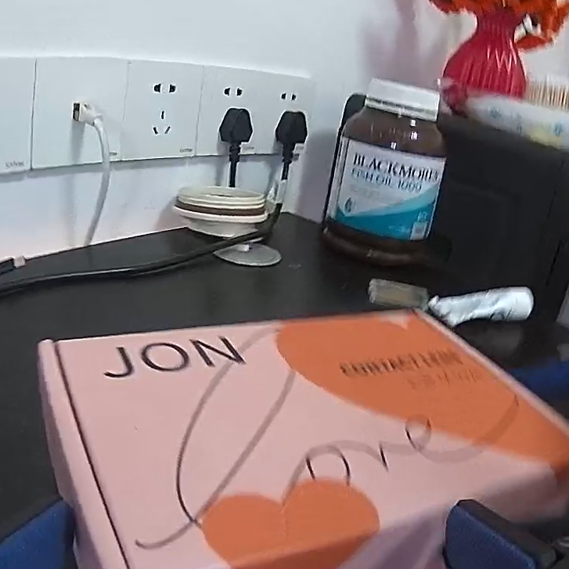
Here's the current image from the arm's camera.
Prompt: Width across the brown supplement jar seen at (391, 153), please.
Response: Approx. 94 millimeters

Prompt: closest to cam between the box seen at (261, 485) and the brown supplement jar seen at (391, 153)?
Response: The box

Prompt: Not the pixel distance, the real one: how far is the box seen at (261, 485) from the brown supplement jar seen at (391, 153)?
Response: Approx. 392 millimeters

